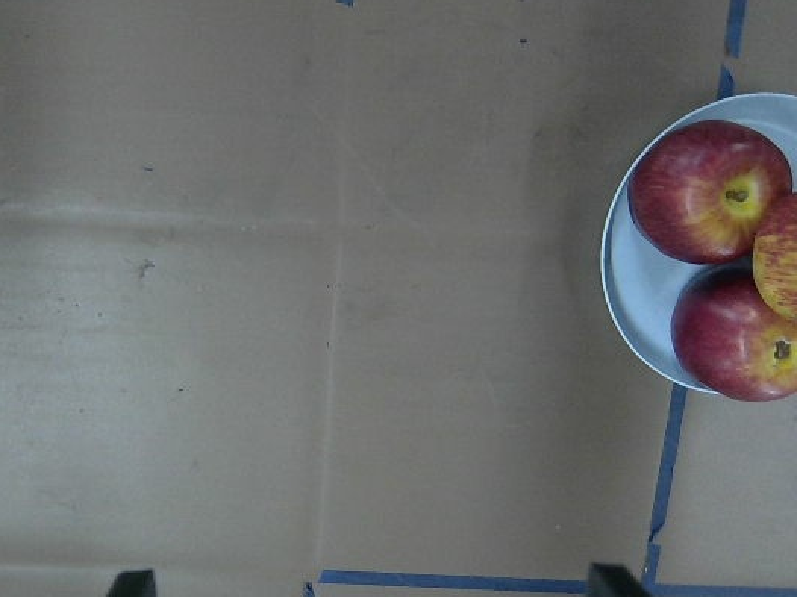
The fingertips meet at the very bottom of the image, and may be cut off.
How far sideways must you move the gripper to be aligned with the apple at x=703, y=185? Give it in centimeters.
right 19.1 cm
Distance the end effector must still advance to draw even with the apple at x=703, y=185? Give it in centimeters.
22.2 cm
